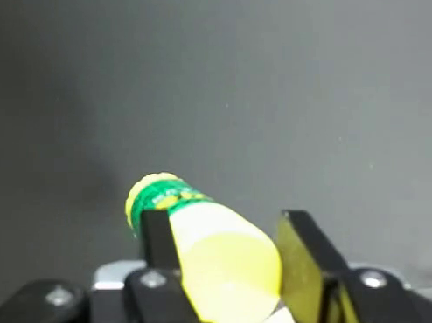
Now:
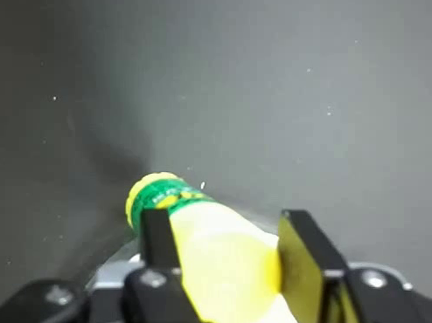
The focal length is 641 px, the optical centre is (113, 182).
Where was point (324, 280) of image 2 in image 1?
on the gripper
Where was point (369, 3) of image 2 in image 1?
[374, 64]
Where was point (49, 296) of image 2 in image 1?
on the gripper
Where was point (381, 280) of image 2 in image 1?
on the gripper
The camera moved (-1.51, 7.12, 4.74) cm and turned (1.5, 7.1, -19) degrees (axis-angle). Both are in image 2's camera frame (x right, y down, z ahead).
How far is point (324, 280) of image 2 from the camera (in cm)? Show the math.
Same point in image 1: it moves with the camera, so can't triangulate
Depth by eye ~ 13.4 cm
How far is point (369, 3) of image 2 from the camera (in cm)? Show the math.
Same point in image 1: (374, 64)
Lens distortion: small
Corrected for the turn = (374, 64) rotated by (-1.5, -7.1, 19) degrees = (306, 160)
Parallax in y = 160 - 3 = 157 px
Pixels from centre = 160 - 182 = -22 px
Depth = (focal length * move down - pixels from centre * move ahead) / parallax = (641 * 7.12 - (-22) * 4.74) / 157 = (4563.92 - (-104.28)) / 157 = 4668.2 / 157 = 29.7 cm
